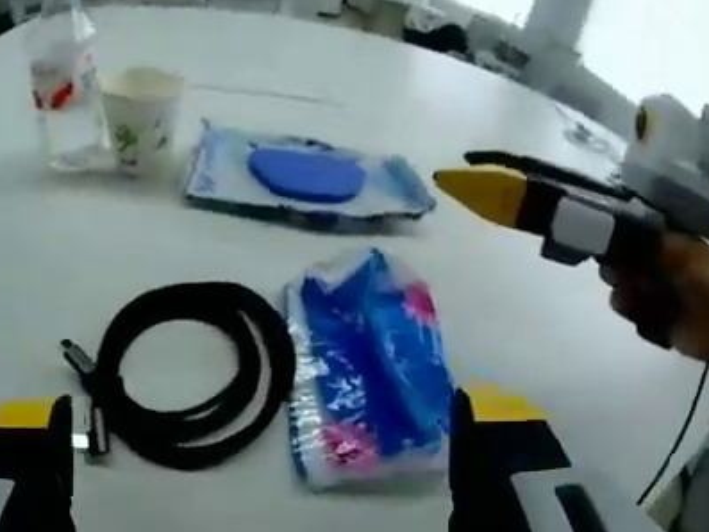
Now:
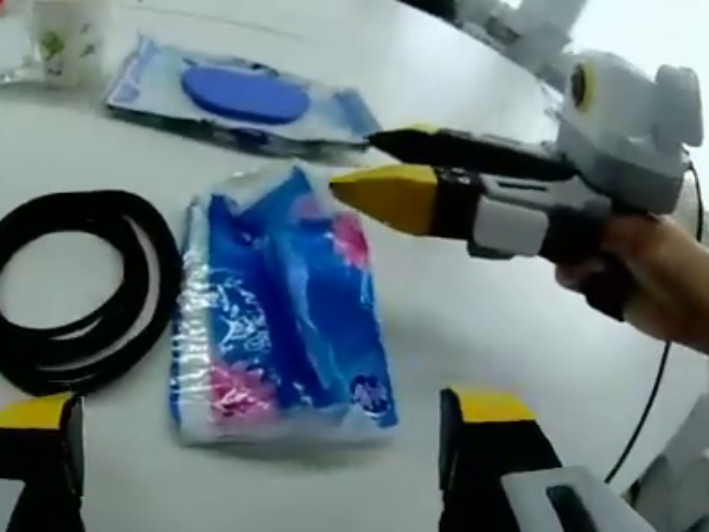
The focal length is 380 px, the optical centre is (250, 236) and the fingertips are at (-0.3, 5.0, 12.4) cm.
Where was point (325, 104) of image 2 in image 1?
[378, 175]
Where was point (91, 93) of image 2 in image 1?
[168, 183]
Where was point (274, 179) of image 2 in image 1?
[355, 260]
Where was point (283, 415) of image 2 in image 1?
[387, 457]
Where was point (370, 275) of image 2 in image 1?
[439, 332]
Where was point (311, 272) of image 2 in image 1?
[393, 336]
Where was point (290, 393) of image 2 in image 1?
[391, 438]
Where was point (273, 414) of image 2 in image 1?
[379, 458]
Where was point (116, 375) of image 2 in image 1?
[245, 444]
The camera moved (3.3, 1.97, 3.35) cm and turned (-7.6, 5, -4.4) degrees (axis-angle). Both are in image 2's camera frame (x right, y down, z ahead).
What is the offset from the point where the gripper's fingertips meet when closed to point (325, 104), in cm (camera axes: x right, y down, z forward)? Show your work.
Same point in image 1: (378, 175)
Lens distortion: too large to triangulate
Depth by eye ≈ 31.9 cm
Right of the camera ≈ 6.7 cm
Down from the camera ≈ -11.7 cm
Offset = (right, down, depth) − fingertips = (6.7, -11.7, 31.9) − (-0.3, 5.0, 12.4) = (7.0, -16.7, 19.5) cm
Between the fingers? no
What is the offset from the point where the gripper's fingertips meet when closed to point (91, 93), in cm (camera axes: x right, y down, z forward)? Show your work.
Same point in image 1: (168, 183)
Lens distortion: too large to triangulate
Depth by eye ≈ 26.9 cm
Right of the camera ≈ -12.7 cm
Down from the camera ≈ -11.4 cm
Offset = (right, down, depth) − fingertips = (-12.7, -11.4, 26.9) − (-0.3, 5.0, 12.4) = (-12.4, -16.4, 14.5) cm
Between the fingers? no
